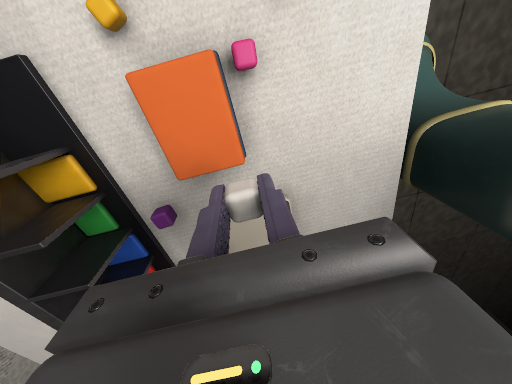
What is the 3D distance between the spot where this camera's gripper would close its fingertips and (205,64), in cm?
15.8

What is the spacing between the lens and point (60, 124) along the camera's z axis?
0.26 m

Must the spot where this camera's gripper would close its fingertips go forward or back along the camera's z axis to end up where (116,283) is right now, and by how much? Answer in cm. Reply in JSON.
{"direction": "back", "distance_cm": 8.5}

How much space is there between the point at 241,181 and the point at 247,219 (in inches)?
1.13

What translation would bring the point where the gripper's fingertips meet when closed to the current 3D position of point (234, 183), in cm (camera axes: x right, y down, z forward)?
(-0.6, -0.5, -1.2)

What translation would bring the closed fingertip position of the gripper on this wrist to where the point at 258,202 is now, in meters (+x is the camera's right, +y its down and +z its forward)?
(0.012, 0.009, -0.022)

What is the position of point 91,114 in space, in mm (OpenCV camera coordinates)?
(-233, -110, 264)

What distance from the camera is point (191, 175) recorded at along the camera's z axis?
27.3 cm

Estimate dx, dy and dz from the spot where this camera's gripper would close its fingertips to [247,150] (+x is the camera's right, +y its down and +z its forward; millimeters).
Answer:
(-4, -67, 157)

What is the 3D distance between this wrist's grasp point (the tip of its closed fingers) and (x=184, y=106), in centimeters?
14.9

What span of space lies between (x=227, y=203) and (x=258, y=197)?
22mm

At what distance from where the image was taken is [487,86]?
101.3 centimetres

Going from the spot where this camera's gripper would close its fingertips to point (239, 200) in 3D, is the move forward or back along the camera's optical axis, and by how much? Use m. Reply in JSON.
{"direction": "back", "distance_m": 0.025}

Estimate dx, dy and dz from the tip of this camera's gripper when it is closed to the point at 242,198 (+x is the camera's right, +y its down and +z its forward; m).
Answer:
(0.001, 0.006, -0.026)

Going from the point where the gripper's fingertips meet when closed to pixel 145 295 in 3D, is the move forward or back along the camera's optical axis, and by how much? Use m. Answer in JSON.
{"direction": "back", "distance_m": 0.092}

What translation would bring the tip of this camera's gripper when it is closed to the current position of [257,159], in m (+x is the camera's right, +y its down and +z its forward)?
(0.013, -0.054, 0.167)

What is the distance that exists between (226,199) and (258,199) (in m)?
0.02

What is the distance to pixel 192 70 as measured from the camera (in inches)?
8.28

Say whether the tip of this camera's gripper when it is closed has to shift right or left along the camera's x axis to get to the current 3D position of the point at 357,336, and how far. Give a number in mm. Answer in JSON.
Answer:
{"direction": "right", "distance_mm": 31}

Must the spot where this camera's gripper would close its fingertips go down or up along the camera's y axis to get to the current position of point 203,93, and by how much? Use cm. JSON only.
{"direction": "up", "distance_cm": 11.6}
